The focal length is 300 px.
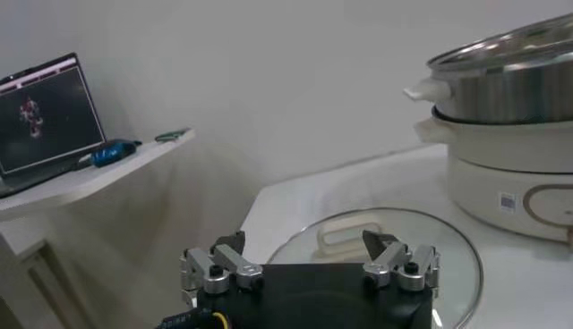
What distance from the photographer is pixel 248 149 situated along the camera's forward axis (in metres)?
0.794

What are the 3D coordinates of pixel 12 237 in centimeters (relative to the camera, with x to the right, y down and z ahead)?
(-99.1, 25.0, 104.2)

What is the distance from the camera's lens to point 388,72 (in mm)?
676

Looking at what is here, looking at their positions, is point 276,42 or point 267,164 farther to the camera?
point 267,164

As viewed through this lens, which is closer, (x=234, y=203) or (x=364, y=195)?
(x=364, y=195)

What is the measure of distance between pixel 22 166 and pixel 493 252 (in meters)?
1.070

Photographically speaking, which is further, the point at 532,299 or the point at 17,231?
the point at 17,231

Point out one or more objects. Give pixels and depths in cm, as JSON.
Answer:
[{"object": "laptop", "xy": [45, 116], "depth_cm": 74.7}]

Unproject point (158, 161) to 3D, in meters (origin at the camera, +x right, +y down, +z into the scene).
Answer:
(-0.381, -0.017, 0.851)

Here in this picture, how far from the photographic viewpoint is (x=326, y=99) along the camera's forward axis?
2.355 ft

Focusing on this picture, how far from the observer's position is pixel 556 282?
28.9 cm

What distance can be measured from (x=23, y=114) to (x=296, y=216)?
76.3 cm

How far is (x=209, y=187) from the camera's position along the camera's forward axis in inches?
33.54

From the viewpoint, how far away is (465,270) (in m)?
0.333

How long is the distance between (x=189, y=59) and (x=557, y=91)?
0.710m

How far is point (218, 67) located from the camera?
729 millimetres

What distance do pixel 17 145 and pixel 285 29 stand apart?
0.772 meters

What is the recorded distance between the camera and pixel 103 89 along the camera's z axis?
0.797 m
